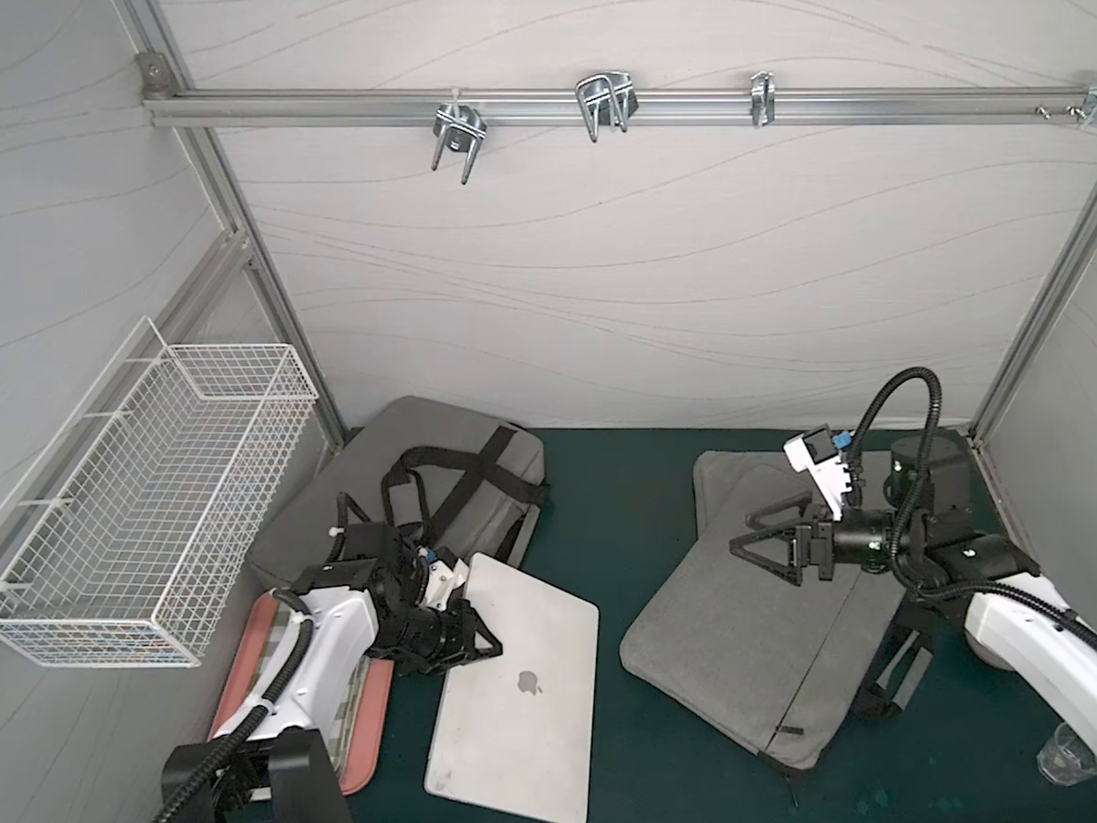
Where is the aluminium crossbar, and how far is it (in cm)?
(159, 105), 77.8 cm
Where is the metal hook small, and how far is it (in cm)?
(763, 103), 79.8 cm
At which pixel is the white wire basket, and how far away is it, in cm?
(135, 530), 70.5 cm
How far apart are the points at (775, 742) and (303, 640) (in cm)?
57.5
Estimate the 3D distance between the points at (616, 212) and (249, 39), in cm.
47.1
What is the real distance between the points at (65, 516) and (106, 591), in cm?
8.1
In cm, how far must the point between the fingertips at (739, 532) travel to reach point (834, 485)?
11.5
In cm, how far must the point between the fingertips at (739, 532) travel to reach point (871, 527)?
13.8
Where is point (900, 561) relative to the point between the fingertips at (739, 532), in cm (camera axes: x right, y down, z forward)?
13.0, 2.0, -11.3
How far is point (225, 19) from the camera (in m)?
0.78
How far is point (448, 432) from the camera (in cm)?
116.9
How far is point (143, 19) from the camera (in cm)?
74.6
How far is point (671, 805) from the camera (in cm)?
82.7
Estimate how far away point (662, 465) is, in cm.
116.0
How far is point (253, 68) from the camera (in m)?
0.81
